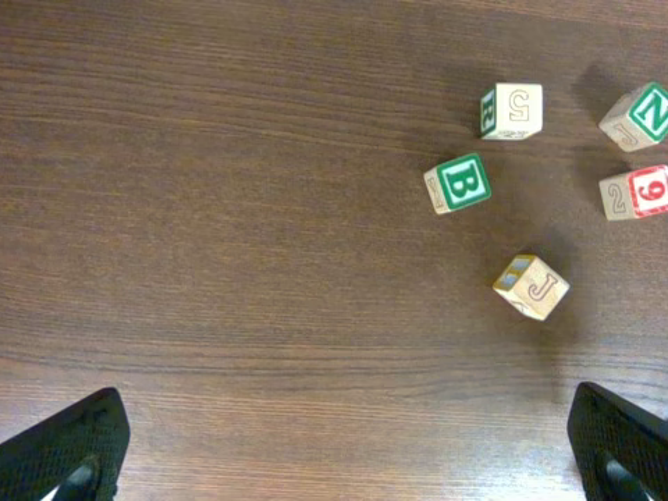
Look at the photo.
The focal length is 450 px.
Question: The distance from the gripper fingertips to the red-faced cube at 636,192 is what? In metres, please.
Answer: 0.283 metres

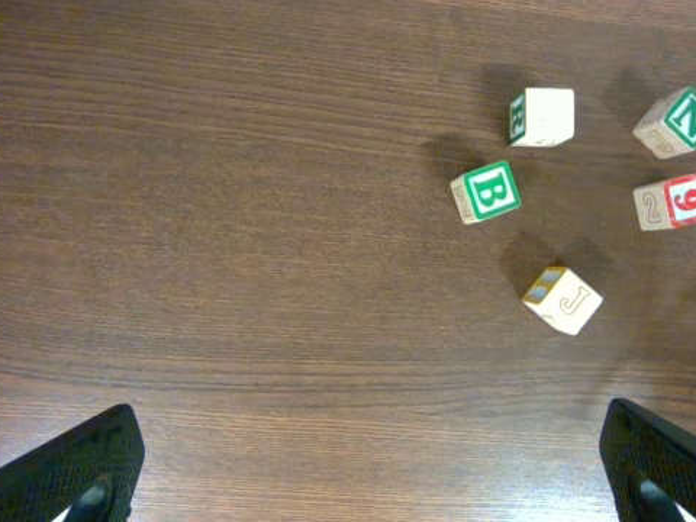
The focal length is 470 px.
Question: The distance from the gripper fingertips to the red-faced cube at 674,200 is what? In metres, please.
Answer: 0.284 metres

